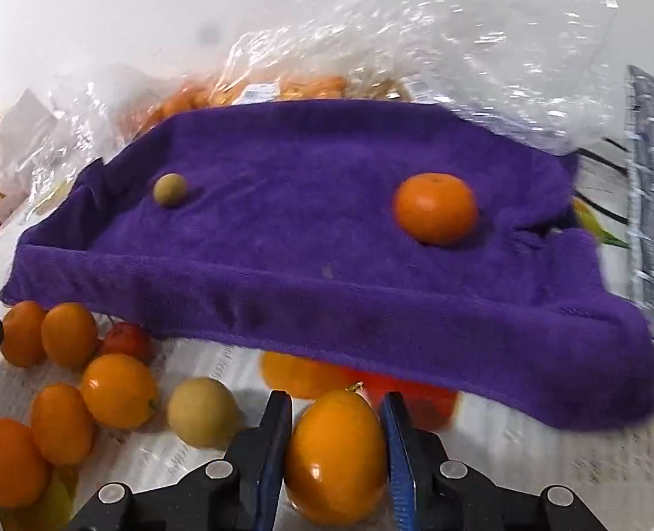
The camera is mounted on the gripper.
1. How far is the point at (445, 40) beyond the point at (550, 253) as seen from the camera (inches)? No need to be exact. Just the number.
4
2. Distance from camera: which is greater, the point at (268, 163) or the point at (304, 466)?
point at (268, 163)
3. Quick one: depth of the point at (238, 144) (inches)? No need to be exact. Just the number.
12
